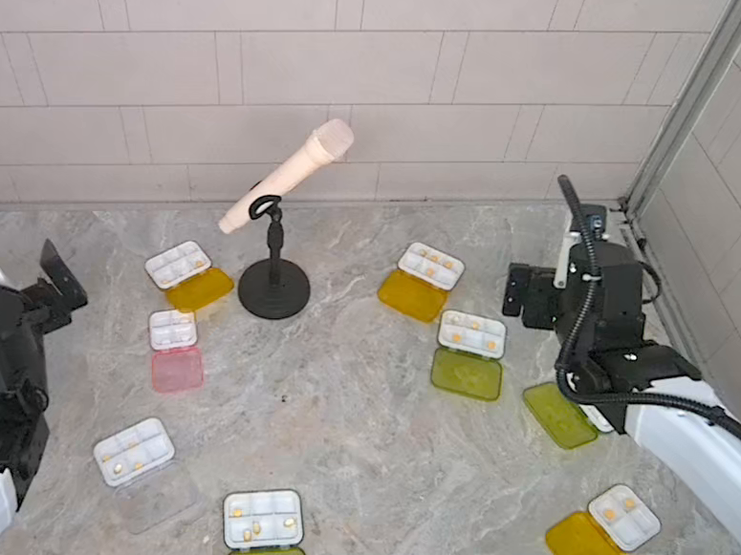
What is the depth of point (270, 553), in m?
0.846
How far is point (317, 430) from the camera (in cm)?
95.9
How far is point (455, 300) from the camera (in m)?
1.104
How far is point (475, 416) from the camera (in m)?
0.972
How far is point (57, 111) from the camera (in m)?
1.116
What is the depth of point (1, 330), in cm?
57.3
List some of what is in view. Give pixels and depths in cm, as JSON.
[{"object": "yellow pillbox", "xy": [419, 286], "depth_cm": 110.1}]
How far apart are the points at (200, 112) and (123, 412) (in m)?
0.479
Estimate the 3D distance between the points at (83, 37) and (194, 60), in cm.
16.2
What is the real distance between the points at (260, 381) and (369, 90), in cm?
47.7
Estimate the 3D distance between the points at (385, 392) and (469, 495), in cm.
17.5
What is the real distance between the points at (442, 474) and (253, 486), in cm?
24.6
